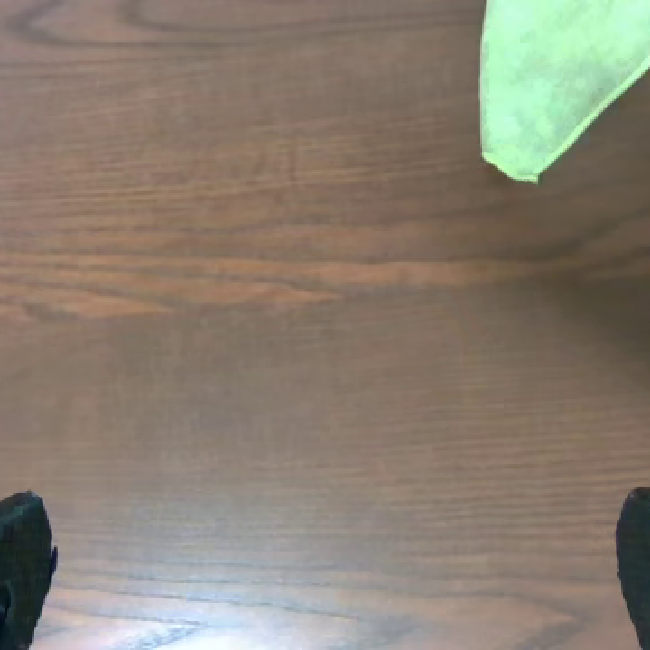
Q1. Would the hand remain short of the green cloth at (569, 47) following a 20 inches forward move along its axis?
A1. No

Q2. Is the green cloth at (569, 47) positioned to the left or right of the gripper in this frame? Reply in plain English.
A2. Right for the green cloth at (569, 47).

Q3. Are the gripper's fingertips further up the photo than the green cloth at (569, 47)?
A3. No.

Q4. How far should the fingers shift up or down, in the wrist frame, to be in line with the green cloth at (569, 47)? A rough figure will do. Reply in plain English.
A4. Should be 3 inches up.

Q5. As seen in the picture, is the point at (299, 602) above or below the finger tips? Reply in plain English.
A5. In the picture, the point at (299, 602) is below the finger tips.

